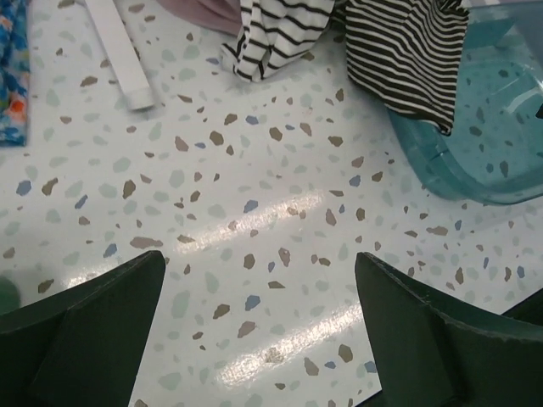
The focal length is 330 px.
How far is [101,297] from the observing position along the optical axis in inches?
3.73

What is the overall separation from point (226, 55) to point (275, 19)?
7.7 centimetres

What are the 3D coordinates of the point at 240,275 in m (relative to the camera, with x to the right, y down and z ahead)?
(-0.038, 0.072, 0.346)

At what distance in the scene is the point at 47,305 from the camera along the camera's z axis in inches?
3.38

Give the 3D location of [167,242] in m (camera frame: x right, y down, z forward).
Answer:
(-0.112, 0.037, 0.339)

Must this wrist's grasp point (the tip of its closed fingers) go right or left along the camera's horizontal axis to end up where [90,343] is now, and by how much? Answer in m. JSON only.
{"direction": "left", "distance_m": 0.043}

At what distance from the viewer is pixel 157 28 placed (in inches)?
15.90

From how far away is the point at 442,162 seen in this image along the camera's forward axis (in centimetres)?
34.5

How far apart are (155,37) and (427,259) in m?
0.43

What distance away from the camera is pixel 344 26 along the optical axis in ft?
1.56

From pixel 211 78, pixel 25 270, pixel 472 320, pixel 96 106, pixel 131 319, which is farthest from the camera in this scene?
pixel 211 78

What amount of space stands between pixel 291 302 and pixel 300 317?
1.9cm

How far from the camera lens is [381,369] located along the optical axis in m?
0.12

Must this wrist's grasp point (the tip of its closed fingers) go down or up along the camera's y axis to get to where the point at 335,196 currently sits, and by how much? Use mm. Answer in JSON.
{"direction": "up", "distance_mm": 36}

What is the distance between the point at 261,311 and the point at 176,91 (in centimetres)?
26.8

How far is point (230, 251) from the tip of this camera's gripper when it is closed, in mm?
208

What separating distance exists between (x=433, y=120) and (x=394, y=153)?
0.09 metres

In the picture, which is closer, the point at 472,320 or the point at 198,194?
the point at 472,320

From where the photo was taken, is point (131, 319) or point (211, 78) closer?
point (131, 319)

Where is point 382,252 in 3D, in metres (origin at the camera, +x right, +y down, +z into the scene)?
(0.125, 0.055, 0.391)

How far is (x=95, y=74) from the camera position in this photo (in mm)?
369

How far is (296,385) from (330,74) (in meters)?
0.38

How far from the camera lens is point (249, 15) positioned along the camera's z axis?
0.35 meters

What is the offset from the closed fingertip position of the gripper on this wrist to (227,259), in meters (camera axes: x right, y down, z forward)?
(-0.043, 0.032, 0.199)

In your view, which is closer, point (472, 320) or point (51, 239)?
point (472, 320)

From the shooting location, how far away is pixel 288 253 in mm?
364

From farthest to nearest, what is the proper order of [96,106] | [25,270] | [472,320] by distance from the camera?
[96,106]
[25,270]
[472,320]
